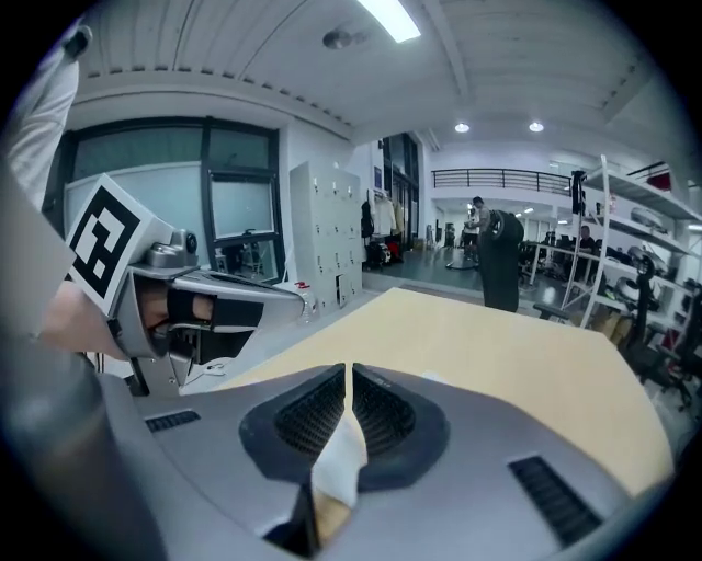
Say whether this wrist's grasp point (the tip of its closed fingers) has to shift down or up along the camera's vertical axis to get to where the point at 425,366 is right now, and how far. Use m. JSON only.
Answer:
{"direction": "down", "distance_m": 0.135}

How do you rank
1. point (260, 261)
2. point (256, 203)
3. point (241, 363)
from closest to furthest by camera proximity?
point (241, 363)
point (256, 203)
point (260, 261)

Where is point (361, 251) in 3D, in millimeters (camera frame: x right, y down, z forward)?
(149, -464, 2374)

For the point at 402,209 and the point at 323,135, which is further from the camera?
the point at 402,209

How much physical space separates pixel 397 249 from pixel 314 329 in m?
2.48

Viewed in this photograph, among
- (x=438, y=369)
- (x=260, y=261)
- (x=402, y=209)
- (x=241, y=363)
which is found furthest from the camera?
(x=402, y=209)

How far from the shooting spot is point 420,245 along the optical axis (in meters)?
5.58

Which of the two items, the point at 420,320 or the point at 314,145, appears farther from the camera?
the point at 314,145

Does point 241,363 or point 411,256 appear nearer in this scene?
point 241,363

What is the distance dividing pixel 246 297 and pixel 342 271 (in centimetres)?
204.2

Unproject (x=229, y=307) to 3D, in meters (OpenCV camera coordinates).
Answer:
(-0.087, 0.017, 0.103)

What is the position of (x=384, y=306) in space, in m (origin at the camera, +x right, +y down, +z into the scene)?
(0.130, 0.089, 0.635)

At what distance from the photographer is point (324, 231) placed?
1.78m

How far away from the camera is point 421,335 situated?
44.7 cm

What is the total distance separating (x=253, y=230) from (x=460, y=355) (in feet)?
7.41

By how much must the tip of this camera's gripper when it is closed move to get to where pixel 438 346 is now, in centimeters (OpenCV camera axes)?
(23.7, 11.5, 28.9)

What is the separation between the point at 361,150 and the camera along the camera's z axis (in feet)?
8.41

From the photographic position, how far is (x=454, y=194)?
451.4cm

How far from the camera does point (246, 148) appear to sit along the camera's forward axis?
156.7 centimetres

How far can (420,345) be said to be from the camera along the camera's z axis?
15.97 inches

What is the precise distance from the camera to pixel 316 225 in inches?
66.15

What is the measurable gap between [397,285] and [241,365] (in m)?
2.27

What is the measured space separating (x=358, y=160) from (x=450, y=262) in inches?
118.77

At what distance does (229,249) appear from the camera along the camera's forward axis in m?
1.72

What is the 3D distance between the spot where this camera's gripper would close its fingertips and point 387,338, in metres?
0.37

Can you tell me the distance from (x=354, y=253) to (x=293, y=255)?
822mm

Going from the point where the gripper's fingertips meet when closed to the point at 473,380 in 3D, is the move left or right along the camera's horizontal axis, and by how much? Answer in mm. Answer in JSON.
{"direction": "right", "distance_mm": 264}
